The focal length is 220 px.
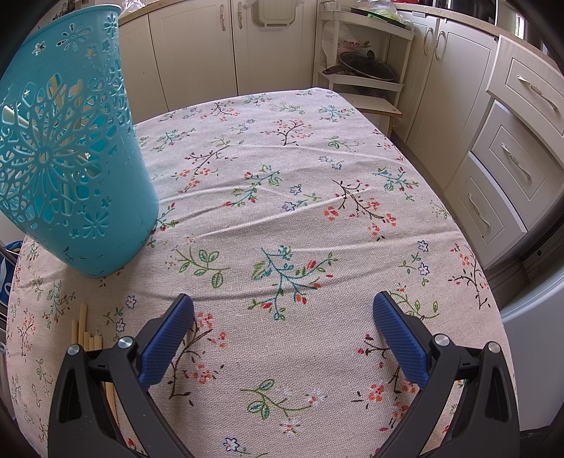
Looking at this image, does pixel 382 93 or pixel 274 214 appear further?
pixel 382 93

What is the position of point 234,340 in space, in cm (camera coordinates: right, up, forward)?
(-2.6, -5.6, 10.5)

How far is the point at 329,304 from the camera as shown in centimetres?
11.6

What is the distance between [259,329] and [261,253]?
0.156ft

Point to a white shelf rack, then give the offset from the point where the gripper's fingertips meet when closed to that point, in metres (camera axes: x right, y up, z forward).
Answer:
[363,70], offset (0.345, 0.754, 0.554)

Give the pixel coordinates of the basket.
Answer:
(71, 155)

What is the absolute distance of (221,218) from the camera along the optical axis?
0.150 metres

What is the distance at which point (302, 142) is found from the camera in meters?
0.201

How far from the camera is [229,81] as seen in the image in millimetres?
826

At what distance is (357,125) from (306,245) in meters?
0.175

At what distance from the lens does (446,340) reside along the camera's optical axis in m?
0.058

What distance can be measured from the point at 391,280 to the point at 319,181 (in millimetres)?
95

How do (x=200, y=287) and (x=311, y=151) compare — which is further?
(x=311, y=151)

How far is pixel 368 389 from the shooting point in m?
0.087

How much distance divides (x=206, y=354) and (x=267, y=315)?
4.1 cm

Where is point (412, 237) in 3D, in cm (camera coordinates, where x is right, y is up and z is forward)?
(9.5, 0.0, 13.9)

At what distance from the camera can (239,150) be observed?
0.638 feet

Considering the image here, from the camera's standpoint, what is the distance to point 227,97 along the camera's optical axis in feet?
2.947
